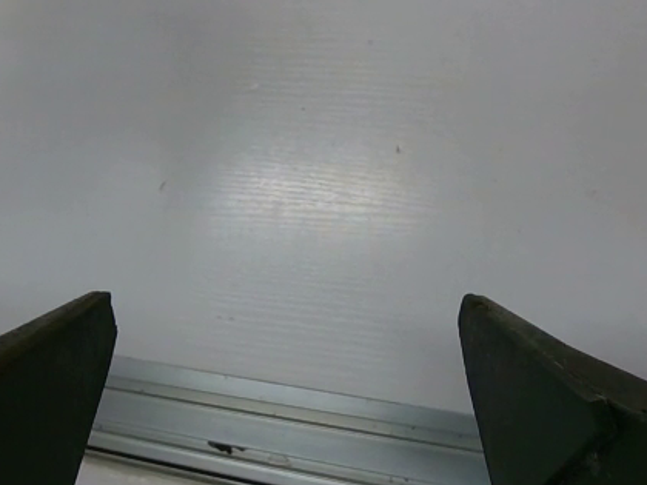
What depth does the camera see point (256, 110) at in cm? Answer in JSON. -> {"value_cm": 35.1}
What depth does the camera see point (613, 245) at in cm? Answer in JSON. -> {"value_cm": 29.6}
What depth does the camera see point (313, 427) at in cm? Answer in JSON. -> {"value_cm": 35.1}
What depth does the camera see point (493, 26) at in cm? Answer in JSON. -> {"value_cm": 31.4}
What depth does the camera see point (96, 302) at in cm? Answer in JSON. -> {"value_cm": 13.6}
